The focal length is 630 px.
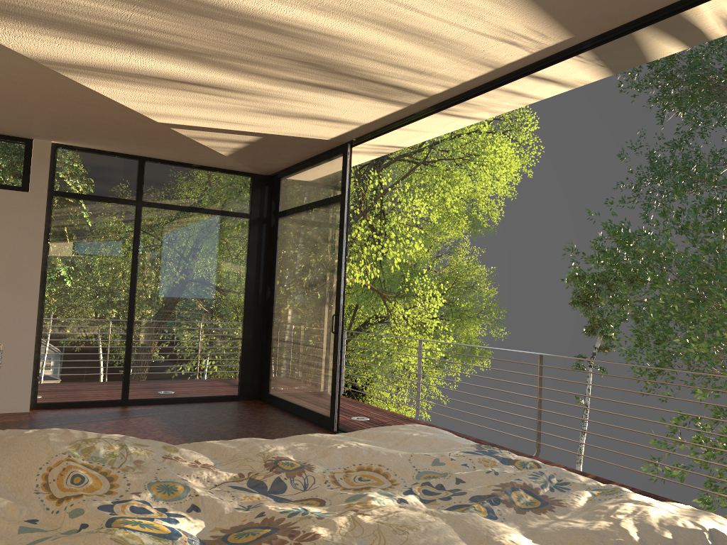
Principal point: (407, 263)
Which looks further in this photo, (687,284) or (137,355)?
(687,284)

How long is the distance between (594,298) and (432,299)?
1413cm

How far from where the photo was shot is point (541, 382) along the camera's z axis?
4.80 metres

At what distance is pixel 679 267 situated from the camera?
29.1ft

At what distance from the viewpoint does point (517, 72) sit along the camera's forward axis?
367 centimetres

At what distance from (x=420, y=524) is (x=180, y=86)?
285 cm

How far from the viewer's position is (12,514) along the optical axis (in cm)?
128

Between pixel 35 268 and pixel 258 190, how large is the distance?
231 centimetres

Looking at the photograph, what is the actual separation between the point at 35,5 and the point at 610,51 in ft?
9.05

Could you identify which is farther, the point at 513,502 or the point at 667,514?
the point at 513,502

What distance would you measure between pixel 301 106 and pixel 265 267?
3218mm

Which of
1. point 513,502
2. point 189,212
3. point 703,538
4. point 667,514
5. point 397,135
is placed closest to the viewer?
point 703,538

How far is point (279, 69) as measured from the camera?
128 inches

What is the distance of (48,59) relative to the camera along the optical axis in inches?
111

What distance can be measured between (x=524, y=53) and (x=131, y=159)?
14.7 feet

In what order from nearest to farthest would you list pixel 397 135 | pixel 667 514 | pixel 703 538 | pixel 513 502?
pixel 703 538
pixel 667 514
pixel 513 502
pixel 397 135

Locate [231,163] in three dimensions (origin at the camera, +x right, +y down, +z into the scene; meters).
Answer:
(-1.74, -0.98, 6.19)

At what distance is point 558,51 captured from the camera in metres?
3.36

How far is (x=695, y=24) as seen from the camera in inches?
124

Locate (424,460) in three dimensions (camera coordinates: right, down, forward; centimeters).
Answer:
(5, 63, 200)

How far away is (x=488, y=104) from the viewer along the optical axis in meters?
4.54

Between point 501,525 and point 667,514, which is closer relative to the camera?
point 501,525

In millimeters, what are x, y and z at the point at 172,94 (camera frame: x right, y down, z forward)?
(-1326, -950, 3538)
